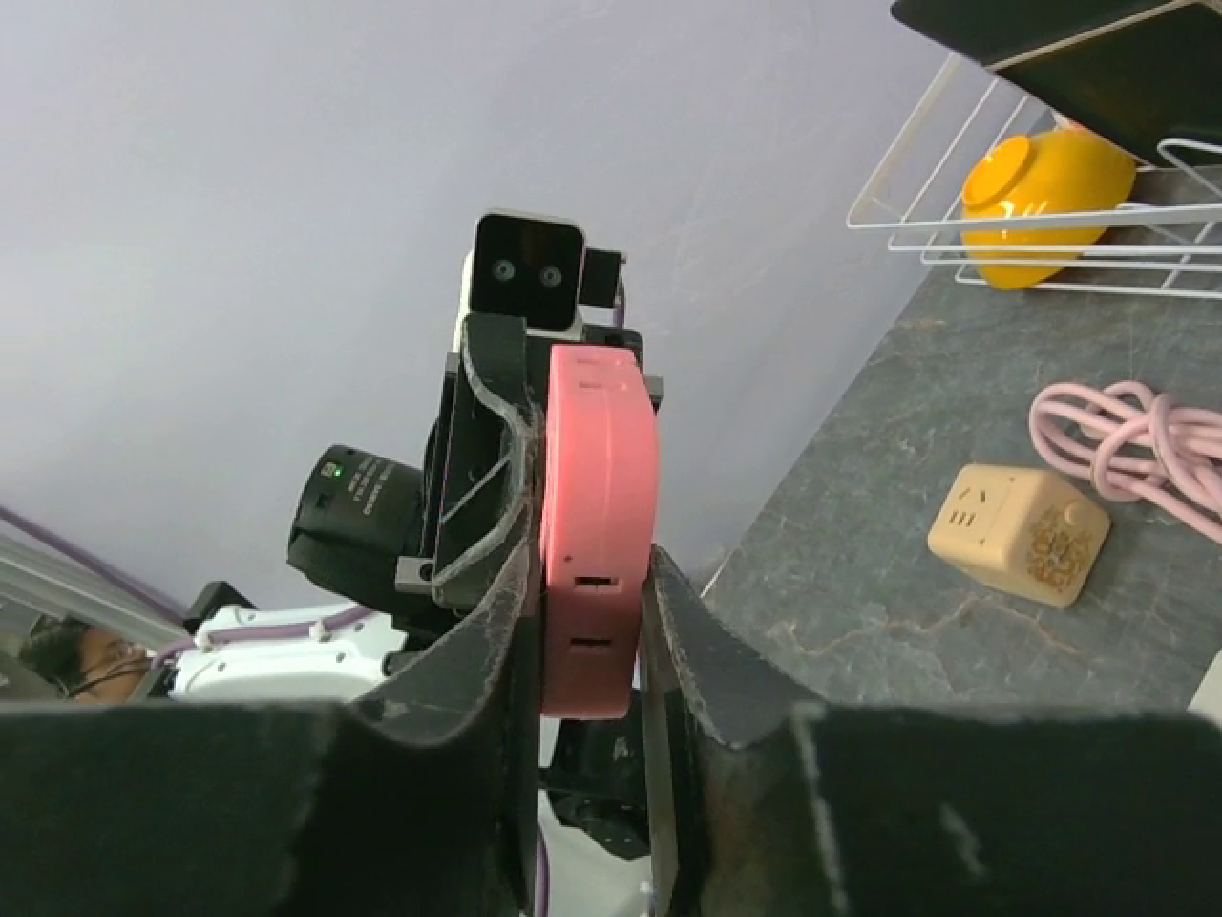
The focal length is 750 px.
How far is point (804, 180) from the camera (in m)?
0.673
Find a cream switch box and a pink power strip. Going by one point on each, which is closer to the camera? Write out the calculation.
Cream switch box: at (1020, 530), depth ~ 36.6 cm
Pink power strip: at (600, 497), depth ~ 11.5 cm
Compare the depths: 11.5 < 36.6
Answer: pink power strip
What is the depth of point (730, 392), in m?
0.723
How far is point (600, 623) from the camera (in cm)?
12.5
